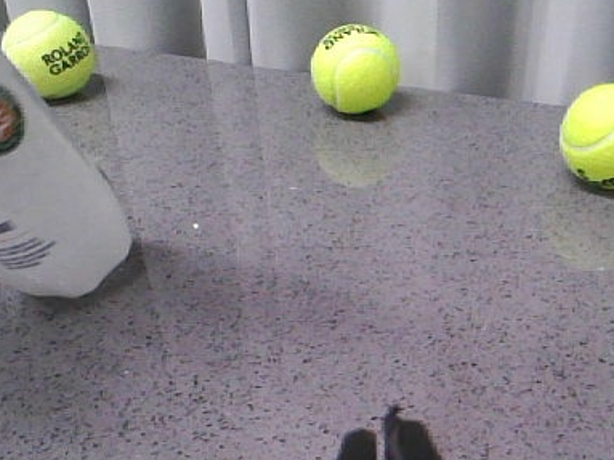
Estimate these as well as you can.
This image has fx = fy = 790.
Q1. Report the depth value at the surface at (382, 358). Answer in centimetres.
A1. 37.8 centimetres.

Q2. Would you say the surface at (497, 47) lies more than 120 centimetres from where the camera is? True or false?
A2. False.

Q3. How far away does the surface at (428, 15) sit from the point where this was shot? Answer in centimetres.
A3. 64.4 centimetres.

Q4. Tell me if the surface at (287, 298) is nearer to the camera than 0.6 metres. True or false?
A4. True.

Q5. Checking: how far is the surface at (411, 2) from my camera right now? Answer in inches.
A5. 25.6 inches.

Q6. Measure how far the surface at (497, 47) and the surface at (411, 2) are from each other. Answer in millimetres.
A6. 82 millimetres.

